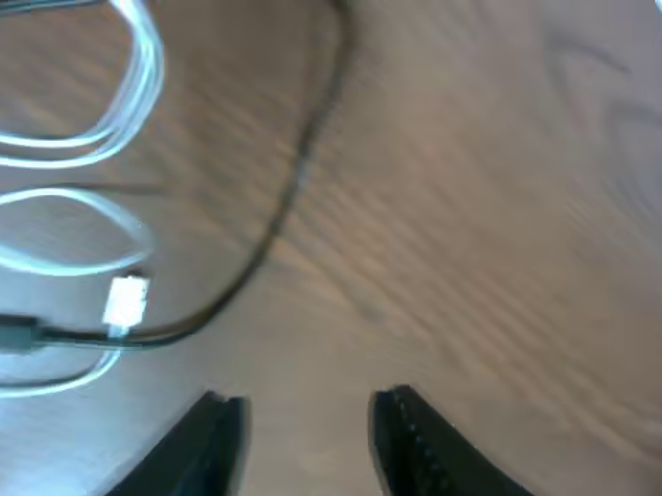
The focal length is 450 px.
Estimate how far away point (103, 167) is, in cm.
23.0
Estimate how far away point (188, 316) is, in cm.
25.9
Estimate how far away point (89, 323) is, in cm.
23.8
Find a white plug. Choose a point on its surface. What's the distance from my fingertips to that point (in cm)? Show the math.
Where the fingertips would meet: at (297, 411), depth ~ 9.5 cm
White plug: at (128, 305), depth ~ 24.4 cm
Forward = object depth - fingertip depth = 24.4 - 9.5 = 14.9 cm
Right of the fingertips ~ -9.3 cm
Down from the fingertips ~ -0.4 cm
Distance = sqrt(forward**2 + right**2 + down**2) = sqrt(14.9**2 + (-9.3)**2 + (-0.4)**2) = 17.6 cm
